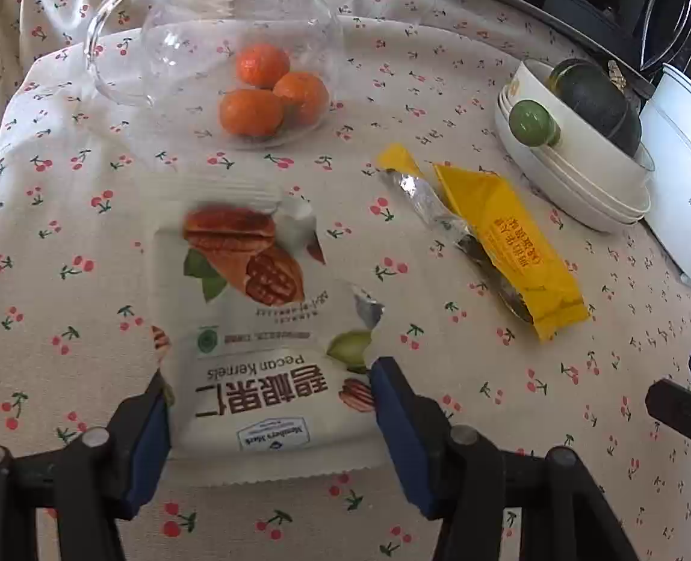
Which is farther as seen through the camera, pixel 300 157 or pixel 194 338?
pixel 300 157

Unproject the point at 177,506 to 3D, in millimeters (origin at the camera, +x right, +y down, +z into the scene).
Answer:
(-56, 82, 104)

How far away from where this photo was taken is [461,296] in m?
0.191

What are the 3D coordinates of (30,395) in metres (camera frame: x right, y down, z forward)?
(-0.124, 0.049, 0.104)

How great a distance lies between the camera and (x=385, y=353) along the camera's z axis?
161 millimetres

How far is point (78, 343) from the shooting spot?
123 millimetres

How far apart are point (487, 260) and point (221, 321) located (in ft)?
0.481

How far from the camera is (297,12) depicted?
0.588ft

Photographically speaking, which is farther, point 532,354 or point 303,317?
point 532,354

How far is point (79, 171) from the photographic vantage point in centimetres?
16.9

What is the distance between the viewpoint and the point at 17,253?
131mm

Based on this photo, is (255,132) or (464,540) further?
(255,132)

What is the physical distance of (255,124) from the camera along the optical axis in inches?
7.86

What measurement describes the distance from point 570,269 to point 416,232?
128 mm

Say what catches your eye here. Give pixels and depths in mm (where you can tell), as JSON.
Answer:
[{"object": "tangerines", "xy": [269, 95], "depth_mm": 201}, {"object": "glass teapot", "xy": [215, 44]}]

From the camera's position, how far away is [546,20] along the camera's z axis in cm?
29.2

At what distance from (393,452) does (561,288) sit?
0.154m

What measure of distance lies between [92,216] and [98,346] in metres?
0.074
